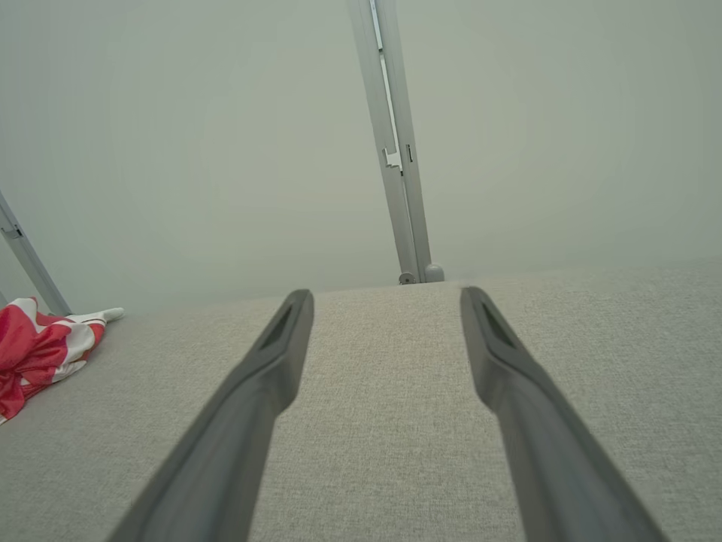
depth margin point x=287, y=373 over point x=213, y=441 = 2.2 cm.
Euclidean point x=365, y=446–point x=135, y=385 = 28.4 cm.
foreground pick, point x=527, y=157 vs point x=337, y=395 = Point x=337, y=395.
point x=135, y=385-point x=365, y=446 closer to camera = Point x=365, y=446.
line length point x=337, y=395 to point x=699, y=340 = 30.1 cm.
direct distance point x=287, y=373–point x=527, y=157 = 71.2 cm.
